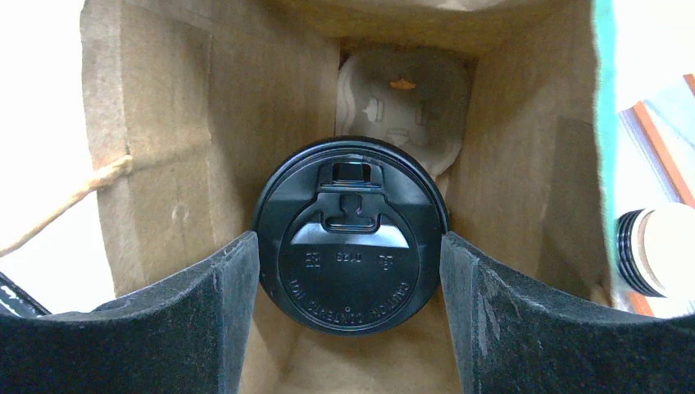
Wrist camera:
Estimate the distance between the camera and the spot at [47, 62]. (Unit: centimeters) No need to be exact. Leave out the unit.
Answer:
35
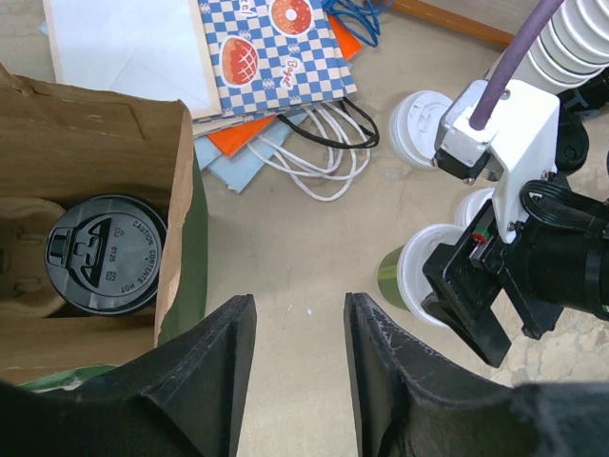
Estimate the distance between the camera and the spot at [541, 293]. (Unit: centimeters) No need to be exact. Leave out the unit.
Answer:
23
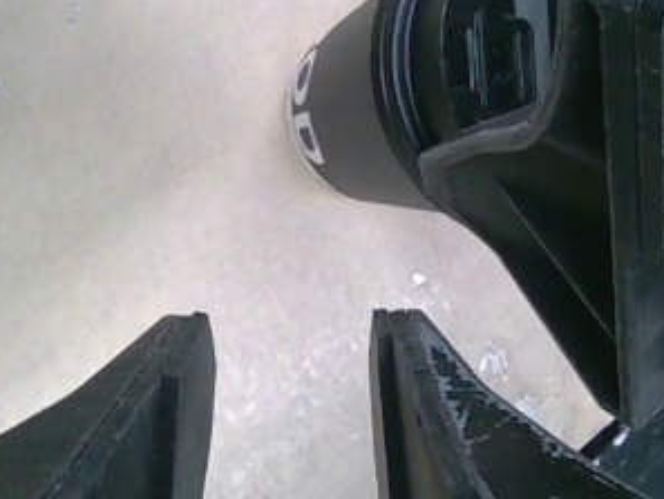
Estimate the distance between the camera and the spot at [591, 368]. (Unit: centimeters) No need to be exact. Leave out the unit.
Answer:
19
